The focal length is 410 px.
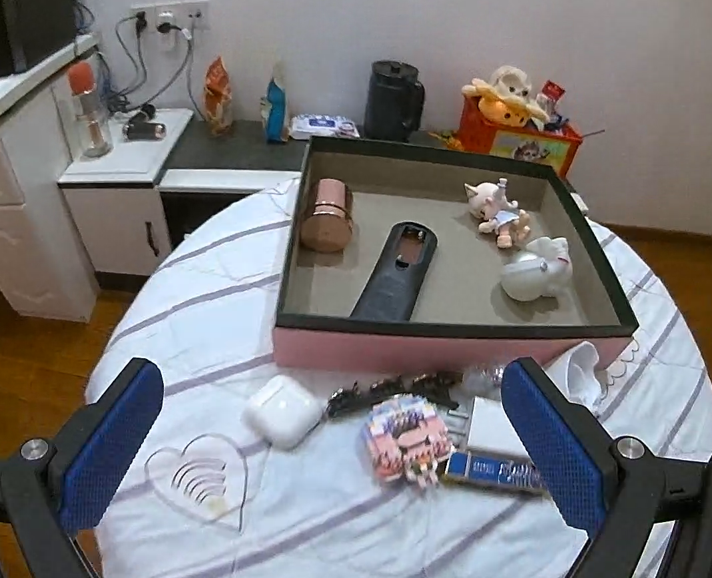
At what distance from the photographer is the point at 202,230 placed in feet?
1.253

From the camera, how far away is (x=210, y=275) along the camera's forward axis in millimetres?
335

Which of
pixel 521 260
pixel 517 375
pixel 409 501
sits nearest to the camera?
pixel 517 375

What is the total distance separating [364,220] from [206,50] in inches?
37.28

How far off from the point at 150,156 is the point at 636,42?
1.581 meters

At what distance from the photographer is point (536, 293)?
334mm

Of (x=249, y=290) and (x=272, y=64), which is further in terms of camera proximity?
(x=272, y=64)

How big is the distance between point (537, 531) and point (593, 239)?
0.854 feet

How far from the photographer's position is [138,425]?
0.091m

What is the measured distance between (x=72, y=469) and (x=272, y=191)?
1.294 ft

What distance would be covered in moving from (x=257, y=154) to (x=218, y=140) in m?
0.143

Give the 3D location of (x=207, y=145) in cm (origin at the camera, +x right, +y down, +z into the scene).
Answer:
(-41.2, -39.4, 103.6)

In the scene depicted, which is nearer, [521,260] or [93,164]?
[521,260]

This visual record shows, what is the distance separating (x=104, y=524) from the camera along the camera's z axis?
197 mm

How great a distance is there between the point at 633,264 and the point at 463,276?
0.778 feet

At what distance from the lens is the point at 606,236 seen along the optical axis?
437mm

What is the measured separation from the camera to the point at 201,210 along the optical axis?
98.3cm

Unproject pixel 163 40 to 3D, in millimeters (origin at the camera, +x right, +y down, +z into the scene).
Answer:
(-552, -707, 927)

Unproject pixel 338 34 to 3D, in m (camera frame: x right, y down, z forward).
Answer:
(-0.041, -0.703, 0.984)

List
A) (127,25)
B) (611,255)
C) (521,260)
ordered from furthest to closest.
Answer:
(127,25) → (611,255) → (521,260)

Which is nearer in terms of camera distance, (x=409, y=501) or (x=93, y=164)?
(x=409, y=501)

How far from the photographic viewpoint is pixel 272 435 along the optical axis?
24.5cm

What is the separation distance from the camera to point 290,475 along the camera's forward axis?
0.237 metres
